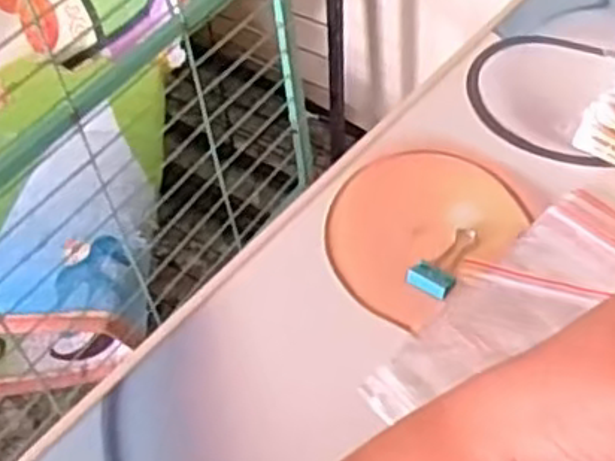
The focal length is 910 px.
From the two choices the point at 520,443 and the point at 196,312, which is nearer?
the point at 520,443

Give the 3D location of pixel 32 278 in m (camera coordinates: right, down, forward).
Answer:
(-0.220, 0.039, 0.781)

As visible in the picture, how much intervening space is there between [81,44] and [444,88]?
28.92 inches

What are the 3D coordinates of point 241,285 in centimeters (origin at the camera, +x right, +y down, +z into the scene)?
(-2.8, 2.4, 40.7)

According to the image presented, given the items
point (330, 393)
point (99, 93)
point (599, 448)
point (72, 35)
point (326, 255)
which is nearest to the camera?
point (599, 448)

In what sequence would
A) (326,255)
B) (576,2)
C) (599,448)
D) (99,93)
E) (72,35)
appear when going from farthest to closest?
(72,35) → (99,93) → (576,2) → (326,255) → (599,448)

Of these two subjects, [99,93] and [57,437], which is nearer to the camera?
[57,437]

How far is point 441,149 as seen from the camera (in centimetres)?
44.1

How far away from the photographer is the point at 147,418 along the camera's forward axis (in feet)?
1.222

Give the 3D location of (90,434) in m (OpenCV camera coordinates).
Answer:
(-0.083, 0.079, 0.371)

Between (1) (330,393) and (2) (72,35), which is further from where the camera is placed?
(2) (72,35)

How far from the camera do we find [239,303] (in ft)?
1.316

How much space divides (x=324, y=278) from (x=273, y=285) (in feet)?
0.073

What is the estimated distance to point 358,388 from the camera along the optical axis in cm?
37.2

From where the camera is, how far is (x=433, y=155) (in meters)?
0.440

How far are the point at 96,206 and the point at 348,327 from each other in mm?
450

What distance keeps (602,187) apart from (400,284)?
11.3cm

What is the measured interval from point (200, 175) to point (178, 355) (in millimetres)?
592

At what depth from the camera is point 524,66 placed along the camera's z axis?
0.478 meters

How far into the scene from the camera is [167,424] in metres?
0.370

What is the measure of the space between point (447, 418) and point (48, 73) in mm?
939

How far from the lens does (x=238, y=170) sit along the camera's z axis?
3.291ft

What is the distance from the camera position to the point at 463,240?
1.352ft
